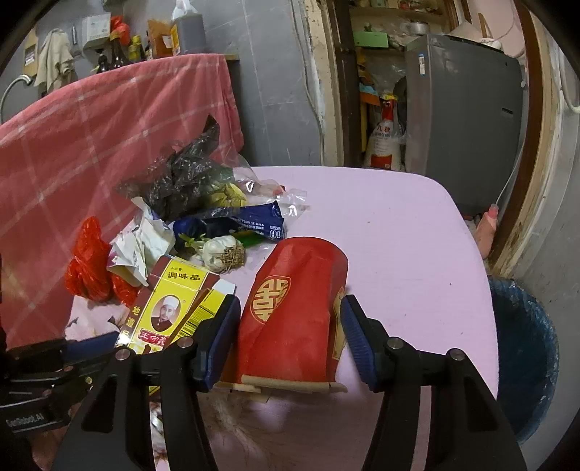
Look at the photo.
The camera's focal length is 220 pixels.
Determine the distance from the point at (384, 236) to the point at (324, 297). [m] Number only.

0.112

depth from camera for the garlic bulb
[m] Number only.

0.176

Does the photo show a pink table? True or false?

true

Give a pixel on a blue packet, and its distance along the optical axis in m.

(246, 220), 0.191 metres

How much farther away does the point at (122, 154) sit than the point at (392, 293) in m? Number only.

0.118

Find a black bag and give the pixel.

(185, 173)

